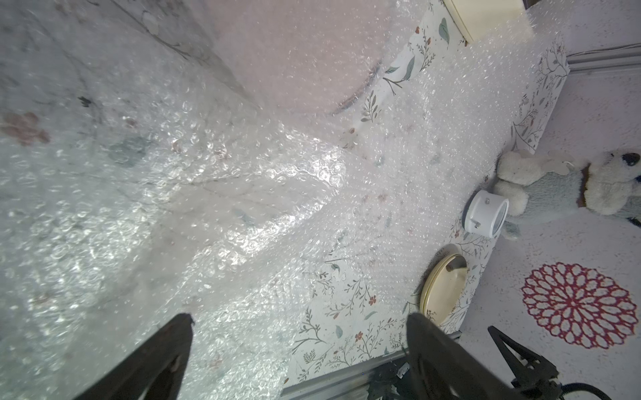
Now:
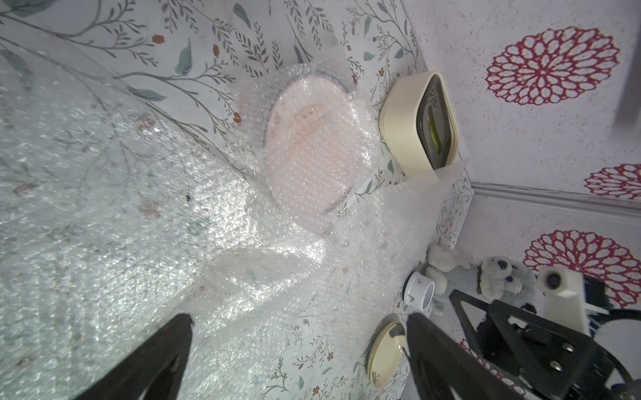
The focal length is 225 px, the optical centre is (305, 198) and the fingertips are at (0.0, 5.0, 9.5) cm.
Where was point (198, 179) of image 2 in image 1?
[91, 64]
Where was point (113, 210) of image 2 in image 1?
out of view
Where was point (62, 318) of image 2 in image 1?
out of view
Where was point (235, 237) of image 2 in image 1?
[196, 163]
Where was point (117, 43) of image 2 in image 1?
out of view
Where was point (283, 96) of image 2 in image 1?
out of view
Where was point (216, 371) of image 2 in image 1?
[222, 335]
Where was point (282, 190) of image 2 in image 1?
[253, 71]
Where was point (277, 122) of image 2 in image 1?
out of view
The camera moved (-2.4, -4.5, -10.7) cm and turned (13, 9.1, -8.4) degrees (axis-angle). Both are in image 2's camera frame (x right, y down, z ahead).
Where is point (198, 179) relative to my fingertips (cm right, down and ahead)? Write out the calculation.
Same point in image 1: (91, 64)
Lens distortion: small
Corrected for the turn = (91, 64) rotated by (-13, -9.1, 8.4) degrees = (67, 78)
Parallax in x = 67 − 198 = -131 px
Pixels from centre = 67 − 305 = -238 px
Depth = (focal length × move right − pixels from centre × move ahead) / parallax = (225 × (-2.4) − (-238) × (-10.7)) / (-131) = (-540 − 2546.6) / (-131) = -3086.6 / (-131) = 23.6 cm
Right of the camera = (x − centre x) × depth / focal length = (198 − 305) × 23.6 / 225 = -11.2 cm
Down from the camera = (y − centre y) × depth / focal length = (179 − 198) × 23.6 / 225 = -2.0 cm
From the fingertips = (right, down, depth) − fingertips = (-11.2, -2.0, 23.6) − (0.0, 5.0, 9.5) = (-11.2, -7.0, 14.1) cm
If I closed now, would that point be between the fingertips? no
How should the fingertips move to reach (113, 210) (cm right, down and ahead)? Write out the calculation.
Same point in image 1: out of view, so can't triangulate
Depth by eye ≈ 19.4 cm
Right of the camera = (x − centre x) × depth / focal length = (113 − 305) × 19.4 / 225 = -16.6 cm
Down from the camera = (y − centre y) × depth / focal length = (210 − 198) × 19.4 / 225 = 1.0 cm
From the fingertips = (right, down, depth) − fingertips = (-16.6, 1.0, 19.4) − (0.0, 5.0, 9.5) = (-16.6, -4.0, 9.9) cm
If I closed now, would that point be between the fingertips? no
